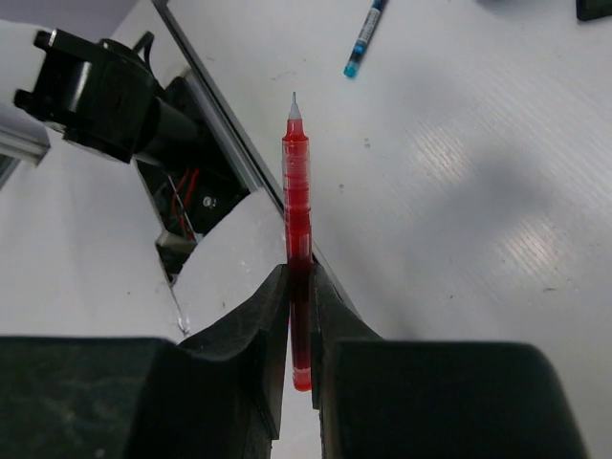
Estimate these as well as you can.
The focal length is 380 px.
From where the picture was taken, the spot at x=131, y=248 is about 432 mm away.
Between the spot at x=221, y=249 and the spot at x=20, y=245, the one more in the foreground is the spot at x=221, y=249.
Measured from the camera, the spot at x=357, y=297 is 279 mm away.
Relative to the camera, the spot at x=127, y=95 sits at a depth of 295 mm.
The z-distance from the camera to the spot at x=222, y=23 is 434 mm.
